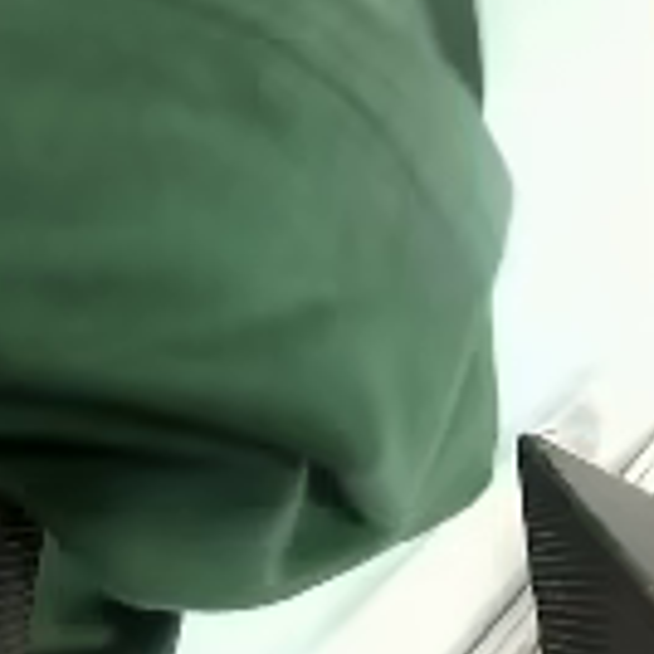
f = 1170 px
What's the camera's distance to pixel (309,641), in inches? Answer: The distance from the camera to pixel (309,641) is 15.2 in.
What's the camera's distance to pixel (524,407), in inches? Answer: The distance from the camera to pixel (524,407) is 19.4 in.
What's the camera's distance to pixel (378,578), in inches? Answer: The distance from the camera to pixel (378,578) is 16.3 in.
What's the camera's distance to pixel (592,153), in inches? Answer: The distance from the camera to pixel (592,153) is 20.7 in.
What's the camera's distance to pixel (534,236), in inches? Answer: The distance from the camera to pixel (534,236) is 19.2 in.
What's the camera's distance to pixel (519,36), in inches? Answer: The distance from the camera to pixel (519,36) is 18.5 in.
